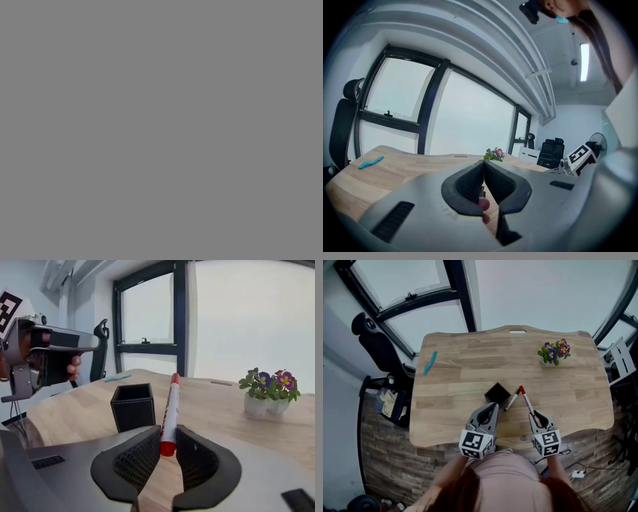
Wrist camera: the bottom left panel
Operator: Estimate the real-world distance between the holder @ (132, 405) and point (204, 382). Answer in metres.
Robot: roughly 0.492 m
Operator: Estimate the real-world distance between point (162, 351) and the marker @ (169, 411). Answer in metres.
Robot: roughly 0.996 m
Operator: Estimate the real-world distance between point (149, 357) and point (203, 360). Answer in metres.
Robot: roughly 0.578 m
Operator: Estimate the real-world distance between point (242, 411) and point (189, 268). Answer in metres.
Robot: roughly 1.145 m
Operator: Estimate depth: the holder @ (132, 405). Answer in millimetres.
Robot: The camera is 225 mm from the holder @ (132, 405).
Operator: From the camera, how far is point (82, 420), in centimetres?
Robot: The camera is 33.9 cm from point (82, 420).
